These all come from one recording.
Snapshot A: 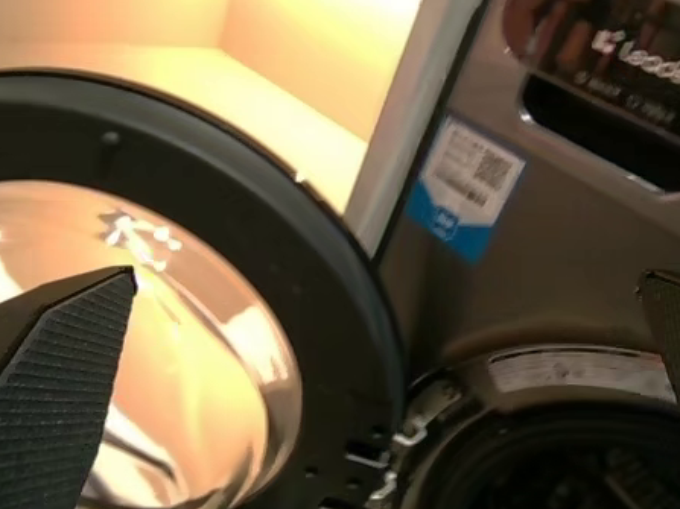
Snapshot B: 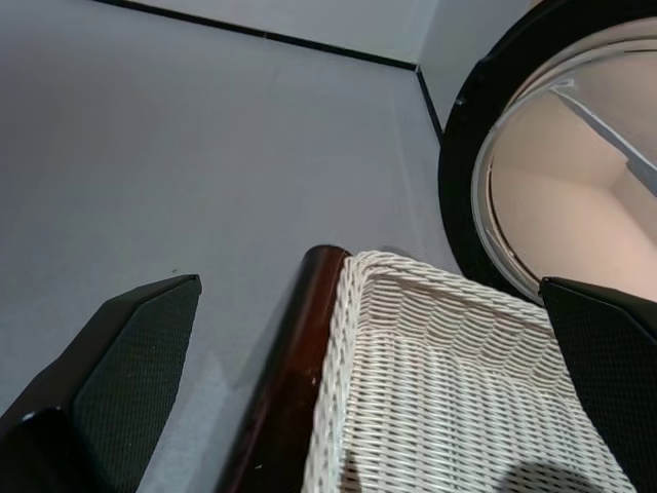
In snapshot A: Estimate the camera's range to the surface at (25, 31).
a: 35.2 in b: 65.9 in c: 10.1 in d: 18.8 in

a: 35.2 in

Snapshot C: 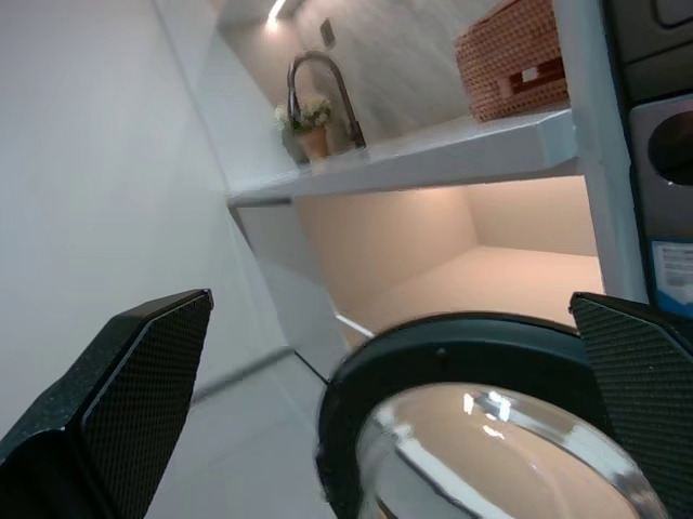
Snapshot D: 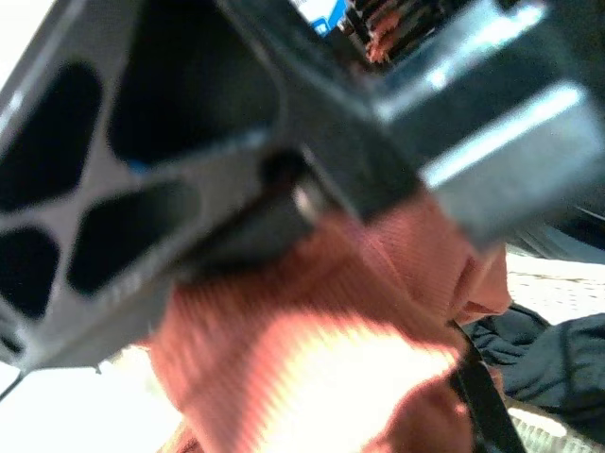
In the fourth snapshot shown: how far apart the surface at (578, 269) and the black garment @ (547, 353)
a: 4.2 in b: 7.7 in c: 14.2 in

a: 4.2 in

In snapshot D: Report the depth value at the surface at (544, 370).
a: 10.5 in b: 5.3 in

a: 10.5 in

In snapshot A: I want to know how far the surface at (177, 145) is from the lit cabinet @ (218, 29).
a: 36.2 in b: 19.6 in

a: 36.2 in

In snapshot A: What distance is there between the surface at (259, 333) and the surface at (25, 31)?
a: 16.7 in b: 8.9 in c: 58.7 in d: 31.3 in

d: 31.3 in

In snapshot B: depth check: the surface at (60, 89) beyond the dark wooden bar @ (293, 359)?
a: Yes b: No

a: Yes

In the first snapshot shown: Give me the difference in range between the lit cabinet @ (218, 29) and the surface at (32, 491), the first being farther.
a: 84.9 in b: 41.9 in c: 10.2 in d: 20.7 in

b: 41.9 in

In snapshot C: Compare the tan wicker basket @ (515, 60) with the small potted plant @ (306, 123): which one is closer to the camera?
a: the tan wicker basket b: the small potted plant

a: the tan wicker basket

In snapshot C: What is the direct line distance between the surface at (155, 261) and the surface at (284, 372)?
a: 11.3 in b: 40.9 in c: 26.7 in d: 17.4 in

c: 26.7 in

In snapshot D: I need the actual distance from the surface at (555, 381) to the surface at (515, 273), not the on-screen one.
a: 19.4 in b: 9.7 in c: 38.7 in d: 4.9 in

d: 4.9 in

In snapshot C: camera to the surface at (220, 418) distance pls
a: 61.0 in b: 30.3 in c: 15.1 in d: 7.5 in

a: 61.0 in

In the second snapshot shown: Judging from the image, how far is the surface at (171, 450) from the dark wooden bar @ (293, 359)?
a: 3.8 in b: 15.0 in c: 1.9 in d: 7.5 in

b: 15.0 in

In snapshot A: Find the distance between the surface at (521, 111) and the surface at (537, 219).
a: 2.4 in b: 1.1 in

a: 2.4 in

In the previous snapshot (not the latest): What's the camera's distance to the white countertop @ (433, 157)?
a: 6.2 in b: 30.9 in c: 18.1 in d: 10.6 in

c: 18.1 in

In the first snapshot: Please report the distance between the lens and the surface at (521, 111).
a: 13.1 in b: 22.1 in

a: 13.1 in

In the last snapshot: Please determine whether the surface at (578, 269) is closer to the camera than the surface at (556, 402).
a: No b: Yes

a: No

